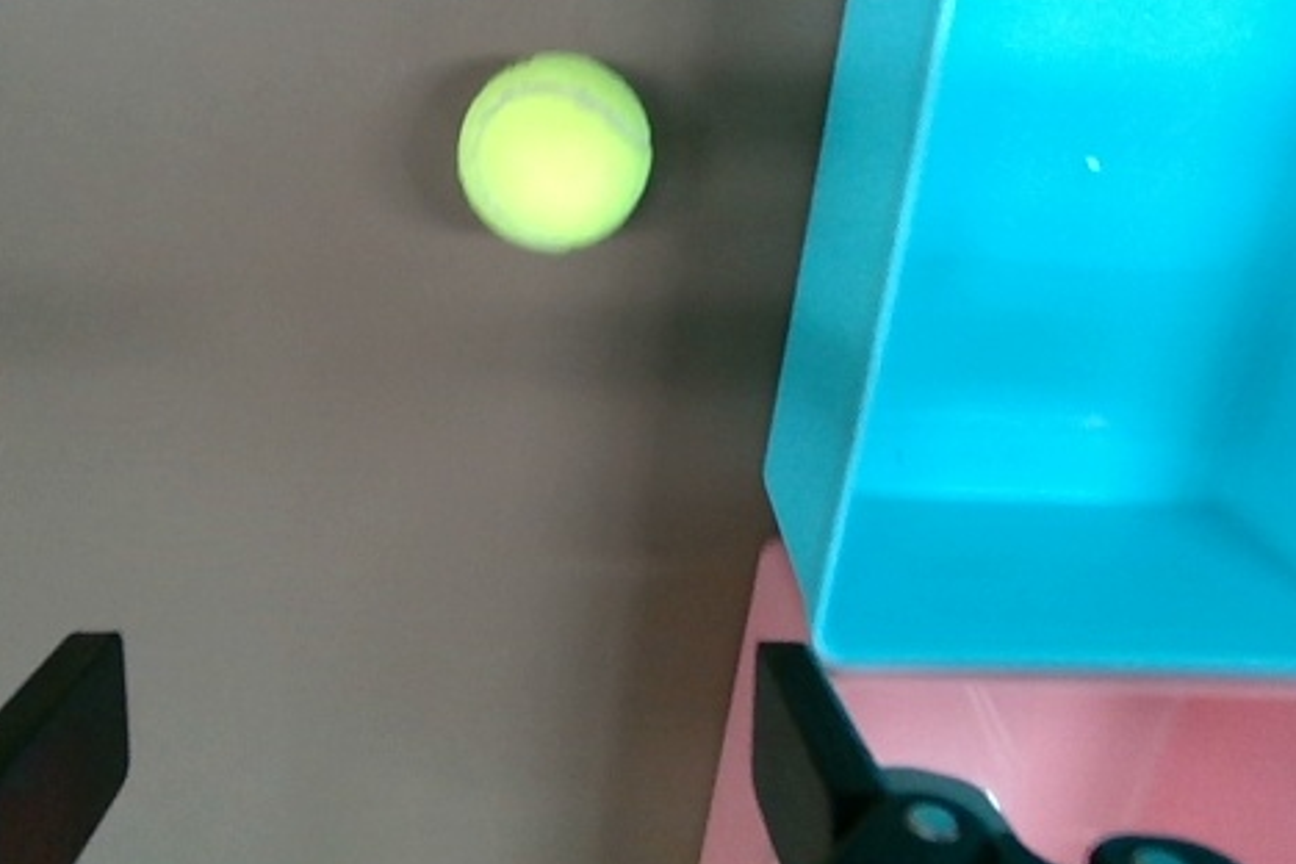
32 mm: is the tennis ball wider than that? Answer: Yep
